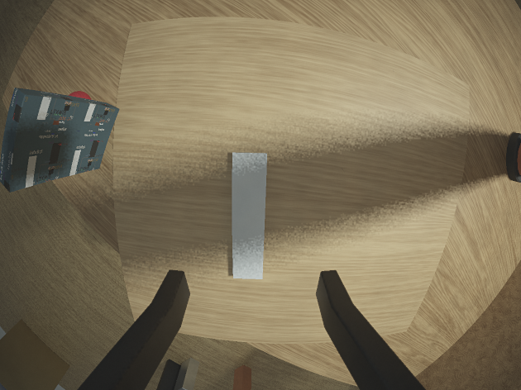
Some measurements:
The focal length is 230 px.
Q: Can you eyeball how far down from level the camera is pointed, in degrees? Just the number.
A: 77
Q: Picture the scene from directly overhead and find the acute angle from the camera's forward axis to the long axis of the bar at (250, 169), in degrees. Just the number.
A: 4
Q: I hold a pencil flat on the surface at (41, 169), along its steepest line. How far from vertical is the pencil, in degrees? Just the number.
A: 0
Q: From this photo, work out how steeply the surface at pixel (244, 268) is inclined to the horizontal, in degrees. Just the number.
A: 0
